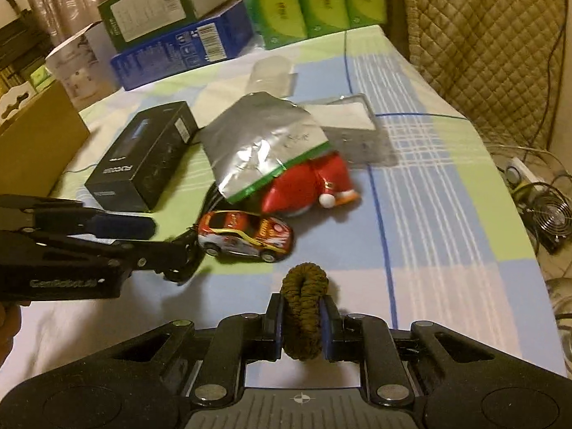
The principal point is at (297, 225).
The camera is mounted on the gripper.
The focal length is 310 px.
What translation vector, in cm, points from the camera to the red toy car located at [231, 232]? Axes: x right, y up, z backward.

[-4.6, -0.3, -20.2]

